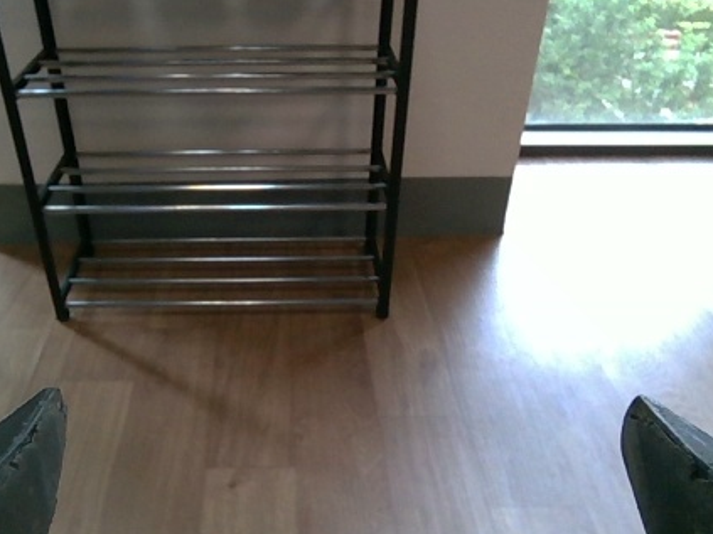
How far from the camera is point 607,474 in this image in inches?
30.47

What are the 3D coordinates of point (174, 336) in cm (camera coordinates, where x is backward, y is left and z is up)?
(-93.4, 25.9, -9.8)

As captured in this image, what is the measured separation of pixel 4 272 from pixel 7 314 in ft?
0.423

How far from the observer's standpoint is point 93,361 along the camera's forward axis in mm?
878

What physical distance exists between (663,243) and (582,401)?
47.6 cm

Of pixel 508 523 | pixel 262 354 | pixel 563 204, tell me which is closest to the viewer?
pixel 508 523

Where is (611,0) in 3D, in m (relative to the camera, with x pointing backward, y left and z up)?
(-1.391, -0.508, 0.535)

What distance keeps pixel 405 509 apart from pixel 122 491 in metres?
0.306

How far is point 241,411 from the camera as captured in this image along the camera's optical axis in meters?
0.820

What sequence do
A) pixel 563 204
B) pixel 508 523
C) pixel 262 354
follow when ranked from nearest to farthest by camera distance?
pixel 508 523 → pixel 262 354 → pixel 563 204

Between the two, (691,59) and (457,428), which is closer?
(457,428)

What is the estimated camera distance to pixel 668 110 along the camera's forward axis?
153.0 cm

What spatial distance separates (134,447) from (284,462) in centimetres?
17.6

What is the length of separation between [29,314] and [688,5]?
4.540ft

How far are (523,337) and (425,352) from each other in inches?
5.77

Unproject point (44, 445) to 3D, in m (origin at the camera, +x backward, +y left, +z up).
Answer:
(-0.086, 0.042, -0.024)

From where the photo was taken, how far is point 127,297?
1.006m

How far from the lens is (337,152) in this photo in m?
1.134

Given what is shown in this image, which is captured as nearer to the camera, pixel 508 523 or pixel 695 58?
pixel 508 523

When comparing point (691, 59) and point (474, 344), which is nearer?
point (474, 344)

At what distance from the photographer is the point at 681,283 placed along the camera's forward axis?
1104 millimetres

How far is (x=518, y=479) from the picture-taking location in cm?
75.9

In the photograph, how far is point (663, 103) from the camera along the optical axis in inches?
59.85
